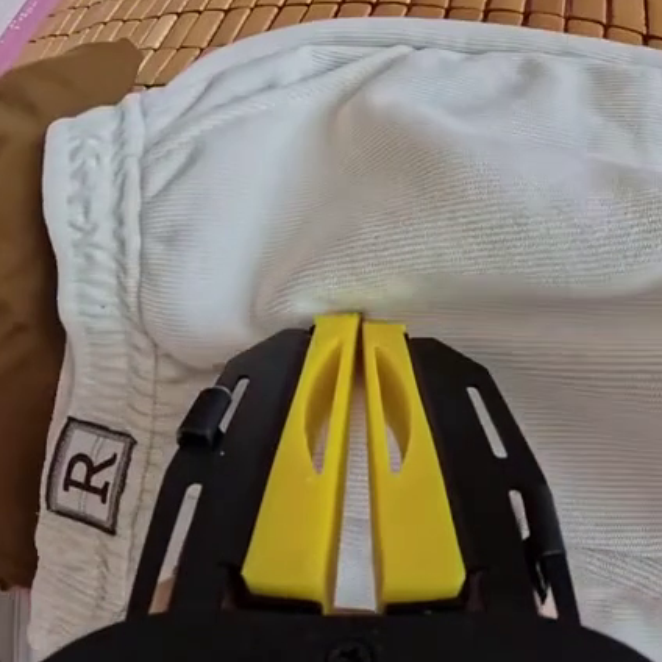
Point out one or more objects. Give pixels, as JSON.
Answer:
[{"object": "ribbed waistband", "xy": [110, 331]}, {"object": "white pants", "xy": [612, 269]}]

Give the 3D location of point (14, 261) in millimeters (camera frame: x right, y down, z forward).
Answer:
(-188, -39, 222)

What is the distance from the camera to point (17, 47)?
42.1 cm

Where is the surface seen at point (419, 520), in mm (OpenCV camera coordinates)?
(15, 33, 71)

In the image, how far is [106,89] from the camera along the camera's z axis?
22.5cm

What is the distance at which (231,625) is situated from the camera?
52mm

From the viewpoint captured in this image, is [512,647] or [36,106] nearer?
[512,647]

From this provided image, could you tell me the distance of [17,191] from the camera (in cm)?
22.1

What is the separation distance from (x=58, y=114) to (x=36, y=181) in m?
0.043

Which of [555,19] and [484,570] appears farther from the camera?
[555,19]

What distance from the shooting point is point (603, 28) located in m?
0.197

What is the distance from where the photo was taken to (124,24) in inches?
13.45

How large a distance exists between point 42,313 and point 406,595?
24.5 centimetres

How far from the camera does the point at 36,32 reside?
41.4 centimetres

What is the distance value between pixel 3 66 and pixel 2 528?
22.04 inches

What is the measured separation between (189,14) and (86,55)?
0.446ft

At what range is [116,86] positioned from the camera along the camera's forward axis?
0.752ft
